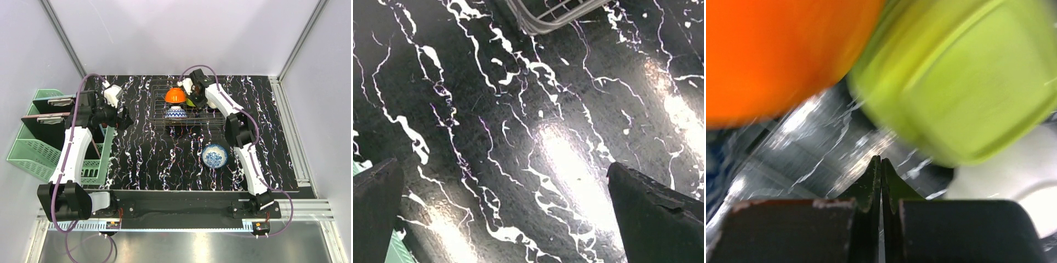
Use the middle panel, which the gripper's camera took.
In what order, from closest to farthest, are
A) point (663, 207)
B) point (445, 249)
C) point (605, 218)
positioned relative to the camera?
point (663, 207) < point (445, 249) < point (605, 218)

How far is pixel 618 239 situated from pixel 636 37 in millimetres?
209

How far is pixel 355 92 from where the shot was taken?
0.332 meters

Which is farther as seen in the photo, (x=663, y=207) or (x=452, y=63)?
(x=452, y=63)

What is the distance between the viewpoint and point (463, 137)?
34.5 cm

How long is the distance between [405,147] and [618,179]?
248 mm

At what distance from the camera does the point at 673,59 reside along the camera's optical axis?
1.251ft

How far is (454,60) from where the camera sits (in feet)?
1.141

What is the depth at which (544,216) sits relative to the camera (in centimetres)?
35.2

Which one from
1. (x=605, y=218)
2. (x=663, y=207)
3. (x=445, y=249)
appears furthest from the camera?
(x=605, y=218)

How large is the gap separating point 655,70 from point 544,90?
0.121 meters

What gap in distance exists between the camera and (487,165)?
34.7 centimetres

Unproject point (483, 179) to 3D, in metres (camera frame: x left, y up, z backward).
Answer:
(0.044, -0.046, -0.345)

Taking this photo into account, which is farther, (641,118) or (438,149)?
(641,118)

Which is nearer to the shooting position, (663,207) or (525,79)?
(663,207)

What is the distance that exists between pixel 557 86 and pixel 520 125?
0.055 metres

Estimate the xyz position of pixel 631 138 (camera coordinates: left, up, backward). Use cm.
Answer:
(-10.6, -0.7, -36.9)

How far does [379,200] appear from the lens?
0.119 meters

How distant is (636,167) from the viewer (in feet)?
1.209

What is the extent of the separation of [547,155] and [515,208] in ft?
0.198

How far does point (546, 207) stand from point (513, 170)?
0.048 metres

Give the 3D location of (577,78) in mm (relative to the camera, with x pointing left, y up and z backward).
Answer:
(-49, 54, -365)

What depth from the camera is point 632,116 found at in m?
0.371
